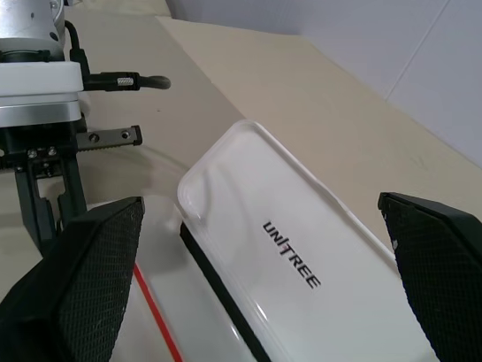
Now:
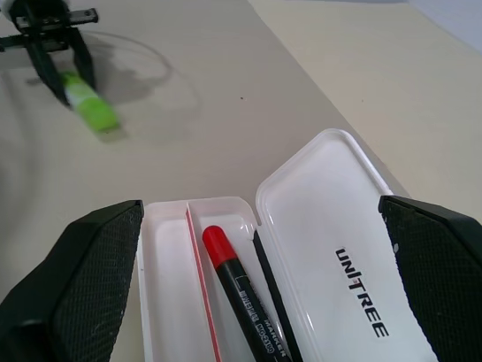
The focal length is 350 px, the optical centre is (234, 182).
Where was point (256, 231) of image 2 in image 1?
[182, 224]
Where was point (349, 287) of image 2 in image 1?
[280, 253]
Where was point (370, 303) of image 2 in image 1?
[300, 261]
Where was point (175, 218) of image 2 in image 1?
hidden
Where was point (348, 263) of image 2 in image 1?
[276, 233]
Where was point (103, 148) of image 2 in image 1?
hidden
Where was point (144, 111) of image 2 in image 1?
hidden
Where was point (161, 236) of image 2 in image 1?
hidden
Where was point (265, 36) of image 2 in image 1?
[175, 50]
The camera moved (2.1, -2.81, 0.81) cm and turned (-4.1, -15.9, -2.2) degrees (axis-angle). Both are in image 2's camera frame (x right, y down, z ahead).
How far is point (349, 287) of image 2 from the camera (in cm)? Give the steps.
Match in image 1: (280, 253)
Lens distortion: small
Without the rotation = (280, 253) rotated by (4.1, 15.9, 2.2) degrees = (382, 235)
Disparity in y = 235 - 287 = -52 px
Pixels from centre = 235 - 182 = 53 px
Depth = (focal length · move down - pixels from centre · move ahead) / disparity = (350 · (-2.81) - 53 · 0.81) / (-52) = (-983.5 - 42.93) / (-52) = -1026.43 / (-52) = 19.7 cm
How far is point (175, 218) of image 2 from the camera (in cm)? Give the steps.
Match in image 1: hidden, so can't triangulate
Estimated depth ≈ 28.3 cm
